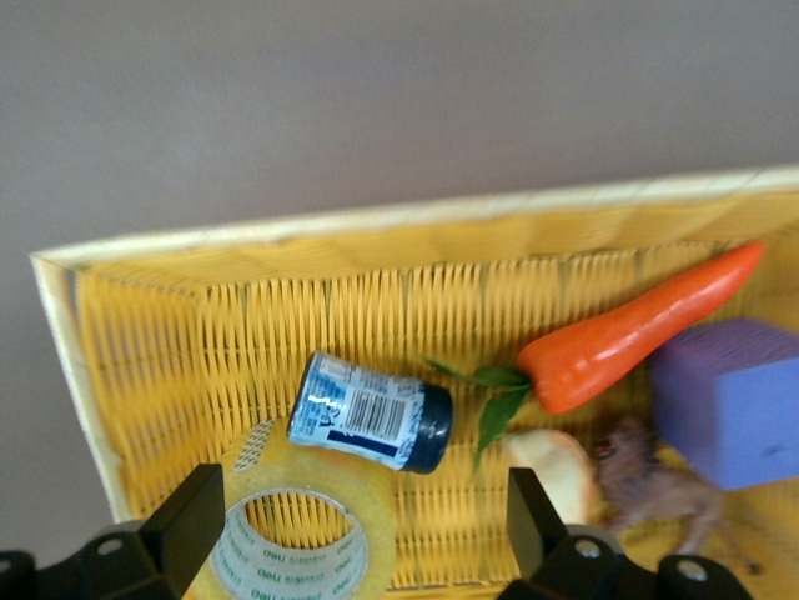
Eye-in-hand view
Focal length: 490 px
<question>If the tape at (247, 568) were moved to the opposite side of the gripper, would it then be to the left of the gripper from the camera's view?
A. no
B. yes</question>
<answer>A</answer>
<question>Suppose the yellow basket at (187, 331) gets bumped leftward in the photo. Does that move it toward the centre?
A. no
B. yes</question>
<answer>A</answer>
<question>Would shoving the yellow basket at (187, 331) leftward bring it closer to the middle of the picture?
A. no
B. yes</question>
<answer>A</answer>
